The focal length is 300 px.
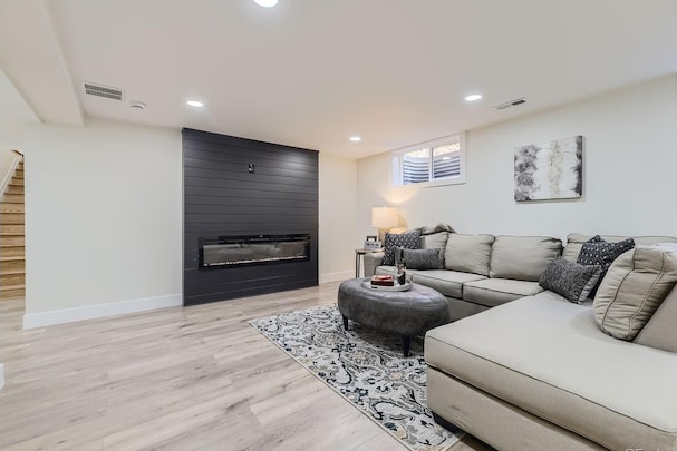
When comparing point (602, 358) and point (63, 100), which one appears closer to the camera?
point (602, 358)

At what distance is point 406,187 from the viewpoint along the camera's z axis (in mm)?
4881

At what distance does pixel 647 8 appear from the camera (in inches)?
67.8

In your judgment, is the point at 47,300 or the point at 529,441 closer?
the point at 529,441

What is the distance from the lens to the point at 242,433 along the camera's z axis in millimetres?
1615

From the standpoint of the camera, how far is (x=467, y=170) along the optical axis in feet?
13.3

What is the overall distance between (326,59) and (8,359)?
351cm

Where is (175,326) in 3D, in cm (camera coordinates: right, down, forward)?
(-175, 109, 321)

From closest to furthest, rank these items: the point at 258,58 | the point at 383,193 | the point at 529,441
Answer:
the point at 529,441 < the point at 258,58 < the point at 383,193

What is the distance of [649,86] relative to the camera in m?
2.64

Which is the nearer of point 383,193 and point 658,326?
point 658,326

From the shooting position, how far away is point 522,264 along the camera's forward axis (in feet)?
10.2

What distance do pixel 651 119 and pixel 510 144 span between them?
1203 millimetres

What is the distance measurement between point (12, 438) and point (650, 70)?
4975 millimetres

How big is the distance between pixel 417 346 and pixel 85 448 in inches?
90.5

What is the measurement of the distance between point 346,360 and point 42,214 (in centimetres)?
361

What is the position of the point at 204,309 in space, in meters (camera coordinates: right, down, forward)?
(-1.72, 1.07, 3.85)

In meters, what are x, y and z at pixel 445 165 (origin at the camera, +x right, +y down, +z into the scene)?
(1.59, -0.90, 4.43)

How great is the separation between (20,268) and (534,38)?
706 centimetres

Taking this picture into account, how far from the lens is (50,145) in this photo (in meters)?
3.30

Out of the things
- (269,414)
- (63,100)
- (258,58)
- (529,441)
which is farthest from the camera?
(63,100)

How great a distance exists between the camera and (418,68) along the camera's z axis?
2.39 meters

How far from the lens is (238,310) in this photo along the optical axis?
3.79 meters
